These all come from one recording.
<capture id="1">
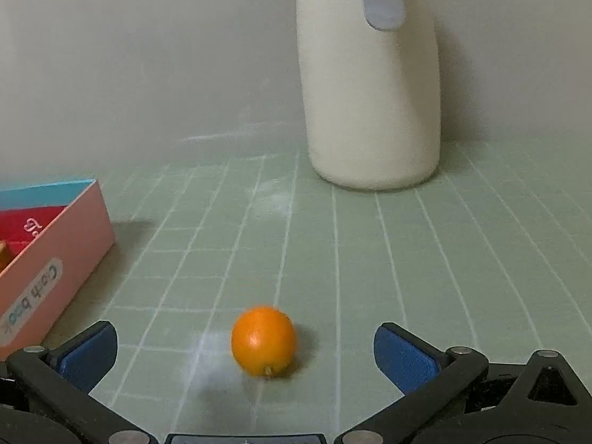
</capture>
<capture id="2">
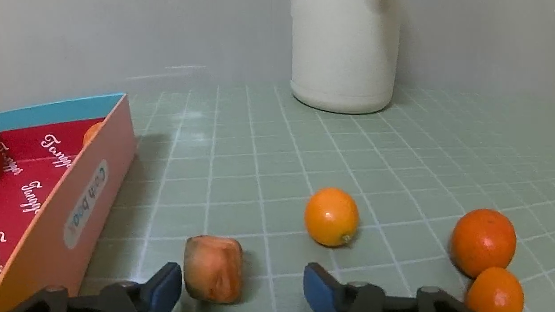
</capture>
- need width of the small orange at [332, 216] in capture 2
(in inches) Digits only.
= 1.2
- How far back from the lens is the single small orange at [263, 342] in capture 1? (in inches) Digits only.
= 6.8
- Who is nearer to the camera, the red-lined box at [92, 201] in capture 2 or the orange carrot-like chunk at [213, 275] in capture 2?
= orange carrot-like chunk
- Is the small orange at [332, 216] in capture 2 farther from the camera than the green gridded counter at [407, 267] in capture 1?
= nope
